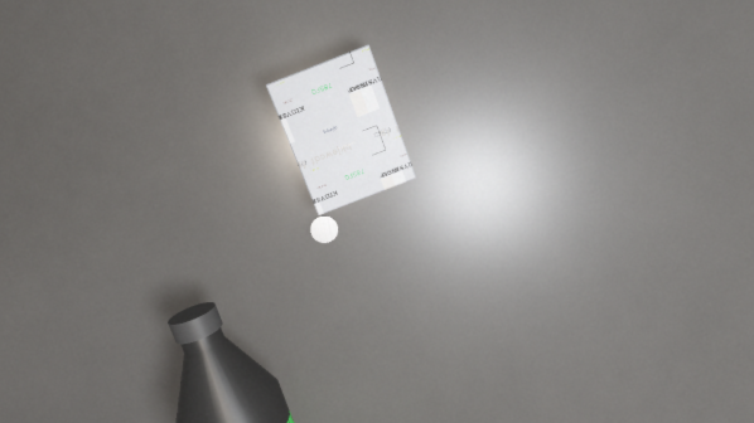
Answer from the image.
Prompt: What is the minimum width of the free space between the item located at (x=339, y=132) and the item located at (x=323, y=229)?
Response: ~5 millimetres

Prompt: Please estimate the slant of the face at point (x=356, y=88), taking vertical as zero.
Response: ~90°

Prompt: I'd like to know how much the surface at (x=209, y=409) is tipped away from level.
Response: ~27°

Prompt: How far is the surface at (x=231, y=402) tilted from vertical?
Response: ~56°

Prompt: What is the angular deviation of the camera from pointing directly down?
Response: ~12°

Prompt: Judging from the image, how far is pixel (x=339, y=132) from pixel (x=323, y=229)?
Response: ~68 millimetres

